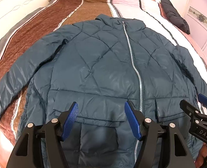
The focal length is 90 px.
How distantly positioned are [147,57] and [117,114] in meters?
0.193

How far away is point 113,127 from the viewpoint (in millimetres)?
151

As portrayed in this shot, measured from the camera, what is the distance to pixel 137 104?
0.558ft

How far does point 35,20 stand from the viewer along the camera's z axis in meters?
0.373

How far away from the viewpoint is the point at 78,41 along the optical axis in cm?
24.0

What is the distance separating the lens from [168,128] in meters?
0.060

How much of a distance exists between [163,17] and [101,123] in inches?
54.31

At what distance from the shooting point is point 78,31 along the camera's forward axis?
0.272 metres

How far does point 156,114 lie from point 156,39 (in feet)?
1.050

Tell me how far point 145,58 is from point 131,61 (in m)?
0.052

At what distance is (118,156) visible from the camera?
0.131 meters

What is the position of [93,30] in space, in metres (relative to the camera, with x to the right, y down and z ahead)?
(-0.033, -0.197, 0.287)

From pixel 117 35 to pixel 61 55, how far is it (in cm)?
20.5

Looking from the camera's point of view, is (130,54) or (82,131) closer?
(82,131)

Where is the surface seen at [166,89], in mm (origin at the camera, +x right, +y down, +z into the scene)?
(159, 14, 188)

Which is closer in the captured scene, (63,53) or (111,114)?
(111,114)

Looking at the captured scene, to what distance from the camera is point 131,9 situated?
0.613 meters

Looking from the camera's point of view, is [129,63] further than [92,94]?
Yes

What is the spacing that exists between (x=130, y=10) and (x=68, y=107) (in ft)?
2.815

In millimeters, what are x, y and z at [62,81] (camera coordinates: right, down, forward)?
(-87, -4, 177)

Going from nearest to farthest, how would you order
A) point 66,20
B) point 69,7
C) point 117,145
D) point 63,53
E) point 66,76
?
point 117,145 → point 66,76 → point 63,53 → point 66,20 → point 69,7

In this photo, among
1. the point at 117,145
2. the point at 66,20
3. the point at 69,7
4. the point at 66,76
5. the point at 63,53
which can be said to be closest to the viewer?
the point at 117,145

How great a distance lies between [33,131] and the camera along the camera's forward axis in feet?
0.167
